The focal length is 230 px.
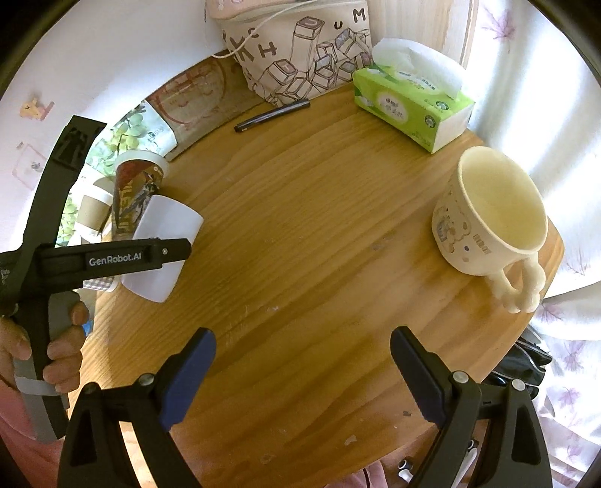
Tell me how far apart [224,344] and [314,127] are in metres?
0.273

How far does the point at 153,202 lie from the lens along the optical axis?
16.7 centimetres

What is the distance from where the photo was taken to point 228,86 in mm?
301

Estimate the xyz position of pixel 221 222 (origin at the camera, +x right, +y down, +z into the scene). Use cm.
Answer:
(-9.1, -4.7, 24.0)

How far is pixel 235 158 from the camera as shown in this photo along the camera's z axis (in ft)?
0.871

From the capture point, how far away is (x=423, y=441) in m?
0.141

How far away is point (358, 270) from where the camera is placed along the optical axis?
19.9cm

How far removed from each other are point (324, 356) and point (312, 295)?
0.176 feet

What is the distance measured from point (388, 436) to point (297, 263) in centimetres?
17.9

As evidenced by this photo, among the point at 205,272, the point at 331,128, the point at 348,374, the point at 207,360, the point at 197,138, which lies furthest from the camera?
the point at 197,138

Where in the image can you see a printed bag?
[301,53]

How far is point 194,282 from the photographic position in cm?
22.5

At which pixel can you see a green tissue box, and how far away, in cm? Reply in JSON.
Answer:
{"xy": [409, 101], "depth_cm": 17.7}

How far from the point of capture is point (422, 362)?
0.252 feet

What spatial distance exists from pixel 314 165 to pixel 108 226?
1.174 ft

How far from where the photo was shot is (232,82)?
0.299m

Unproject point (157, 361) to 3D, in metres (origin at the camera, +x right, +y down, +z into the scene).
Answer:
(-0.166, 0.109, 0.207)

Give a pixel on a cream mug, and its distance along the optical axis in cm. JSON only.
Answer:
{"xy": [492, 210], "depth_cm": 15.8}

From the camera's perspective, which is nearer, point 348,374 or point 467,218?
point 467,218

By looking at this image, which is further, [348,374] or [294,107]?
[294,107]
